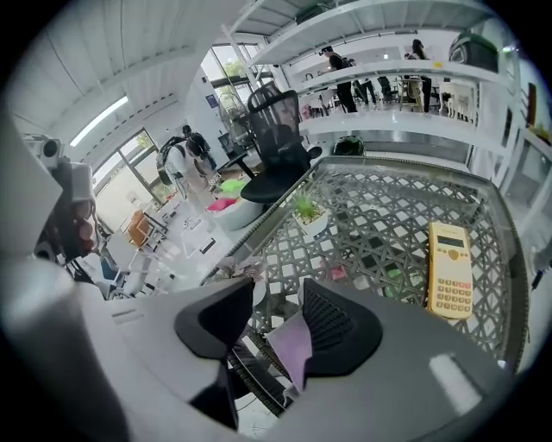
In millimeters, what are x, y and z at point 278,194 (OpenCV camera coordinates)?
(8, -138, 849)

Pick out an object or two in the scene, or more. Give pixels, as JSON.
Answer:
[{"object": "cloth", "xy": [292, 348]}, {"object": "calculator", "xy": [450, 270]}]

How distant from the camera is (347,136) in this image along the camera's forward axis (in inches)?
44.97

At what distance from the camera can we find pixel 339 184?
0.36 m

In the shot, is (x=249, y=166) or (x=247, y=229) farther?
(x=249, y=166)

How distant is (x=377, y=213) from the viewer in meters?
0.24

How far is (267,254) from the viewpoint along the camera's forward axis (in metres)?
0.28

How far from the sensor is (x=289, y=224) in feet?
1.05

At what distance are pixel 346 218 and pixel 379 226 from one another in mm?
71

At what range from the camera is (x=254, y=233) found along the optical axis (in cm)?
33.4

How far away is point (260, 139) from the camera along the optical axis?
111.4cm

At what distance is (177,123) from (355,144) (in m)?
4.27

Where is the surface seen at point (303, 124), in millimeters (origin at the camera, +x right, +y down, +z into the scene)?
(299, -1039, 1295)

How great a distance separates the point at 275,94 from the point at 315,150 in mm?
710

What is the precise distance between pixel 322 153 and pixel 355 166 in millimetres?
1004

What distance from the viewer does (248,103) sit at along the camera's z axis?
0.95 metres

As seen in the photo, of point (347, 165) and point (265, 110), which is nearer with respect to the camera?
point (347, 165)
